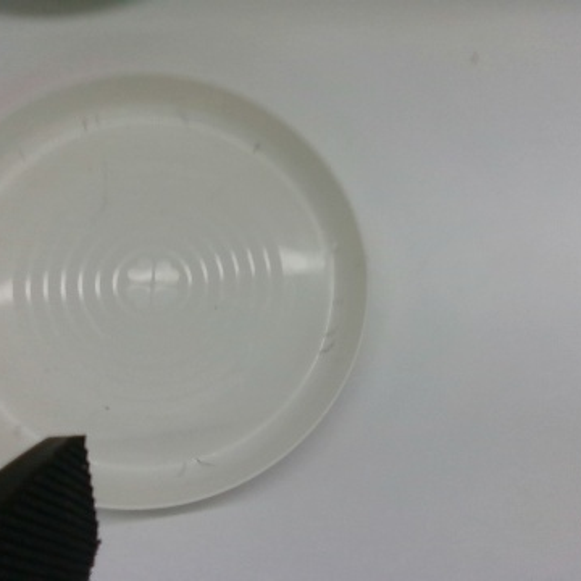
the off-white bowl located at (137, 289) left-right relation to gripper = left
